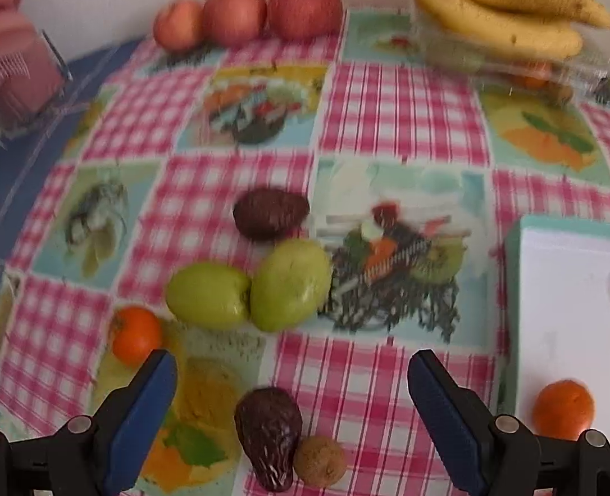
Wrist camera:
Could you work out the distance between pixel (462, 13) and pixel (89, 229) in centimetres?
=> 35.0 centimeters
What distance separates pixel (178, 148) from the camera in centimetres?
=> 26.9 centimeters
What's the z-distance of pixel (476, 339) from the camera in centimetres?
=> 17.0 centimeters
How far is pixel (257, 341) from me, looking through this camera in centimetres?
=> 19.1 centimeters
So how far away from us is pixel (462, 13) in this picture in centimetres?
=> 20.0 centimeters
How much more distant than pixel (89, 229) is pixel (48, 77) in centimetres?
=> 10.5 centimeters
